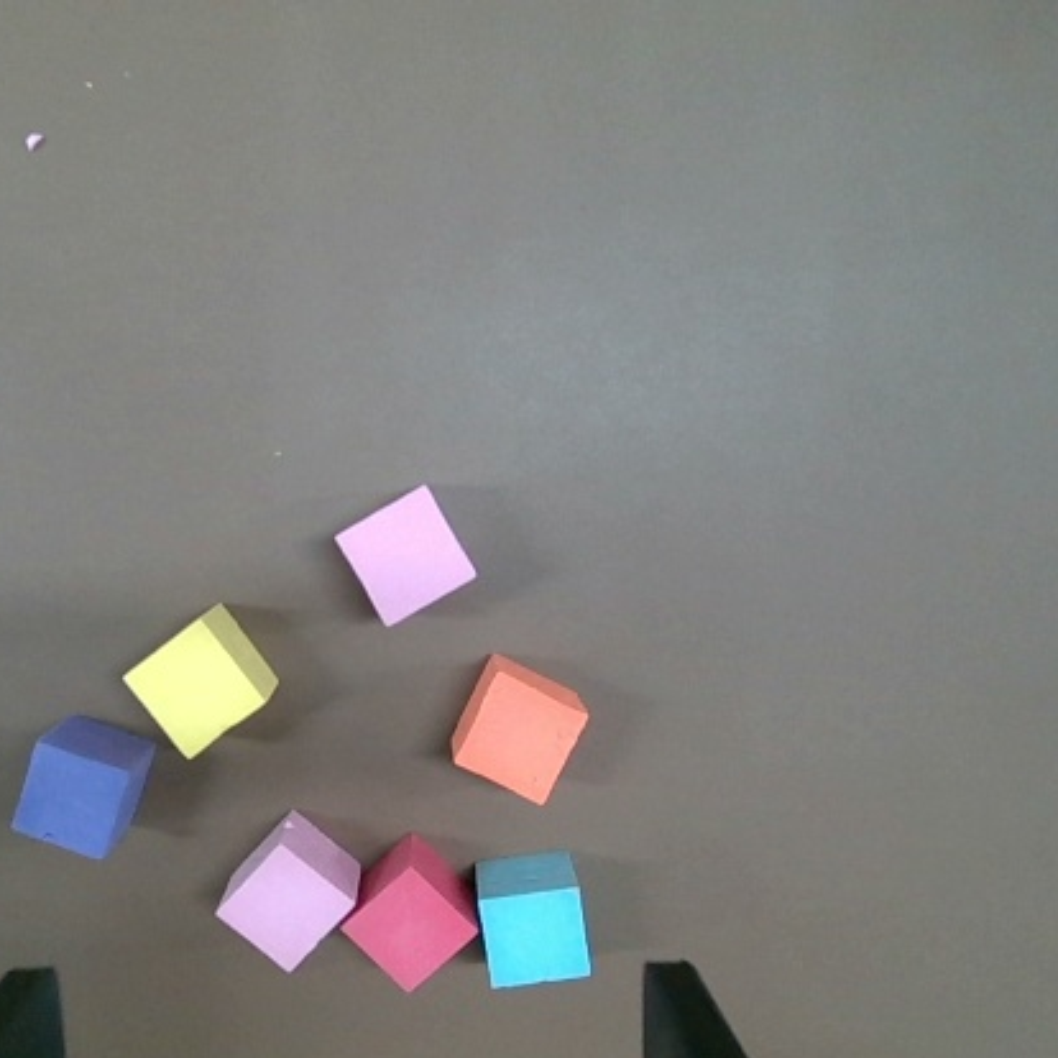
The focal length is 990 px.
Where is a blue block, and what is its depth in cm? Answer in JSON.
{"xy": [88, 767], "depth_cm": 58.3}
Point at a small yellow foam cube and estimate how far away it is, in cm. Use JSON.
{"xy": [205, 678], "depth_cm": 56.9}
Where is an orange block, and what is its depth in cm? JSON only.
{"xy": [520, 729], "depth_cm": 57.2}
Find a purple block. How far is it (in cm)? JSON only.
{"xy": [405, 550], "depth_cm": 55.4}
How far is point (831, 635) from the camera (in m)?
0.619
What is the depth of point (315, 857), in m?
0.606
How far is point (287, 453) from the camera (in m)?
0.607
